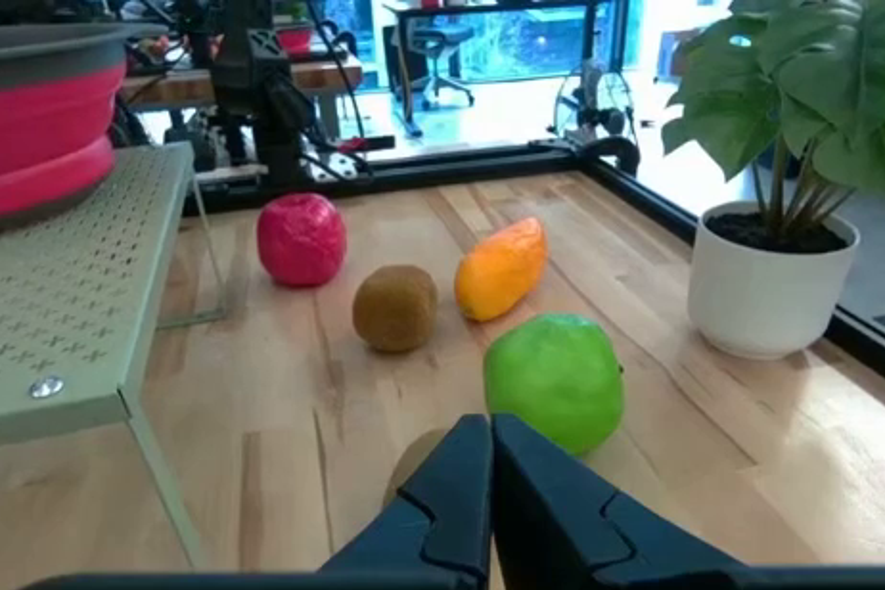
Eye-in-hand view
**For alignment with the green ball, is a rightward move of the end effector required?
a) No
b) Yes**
b

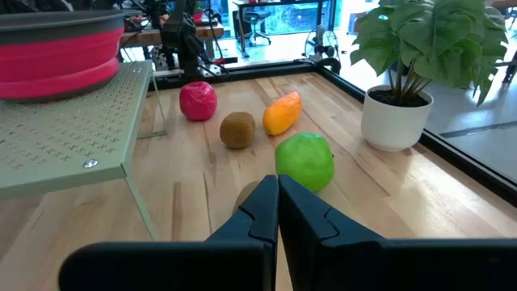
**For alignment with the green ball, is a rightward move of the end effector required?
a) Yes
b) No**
a

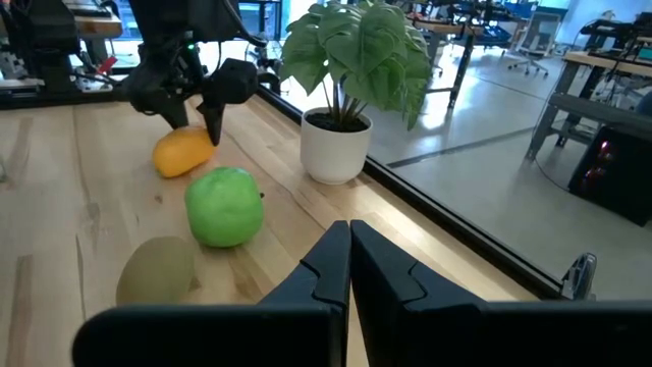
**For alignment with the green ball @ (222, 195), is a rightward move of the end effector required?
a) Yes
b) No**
b

